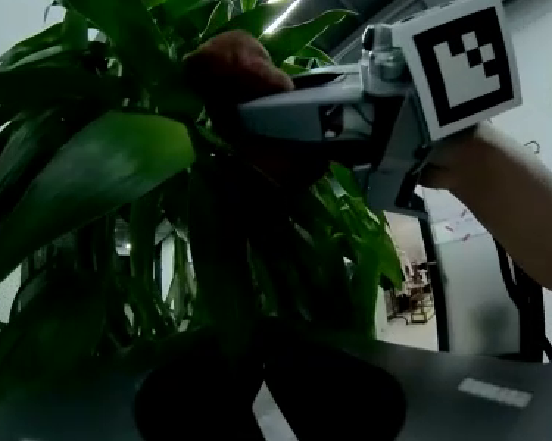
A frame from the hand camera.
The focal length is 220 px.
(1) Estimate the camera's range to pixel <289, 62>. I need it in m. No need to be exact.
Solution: Maybe 0.30 m.
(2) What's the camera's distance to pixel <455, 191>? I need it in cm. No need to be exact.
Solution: About 14 cm.
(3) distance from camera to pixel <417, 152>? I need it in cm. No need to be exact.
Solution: About 11 cm.
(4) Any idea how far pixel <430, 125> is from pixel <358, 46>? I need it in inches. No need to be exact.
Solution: Best guess: 85 in.
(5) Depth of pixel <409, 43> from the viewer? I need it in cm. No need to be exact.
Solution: Close to 8 cm.
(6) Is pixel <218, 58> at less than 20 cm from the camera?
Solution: Yep
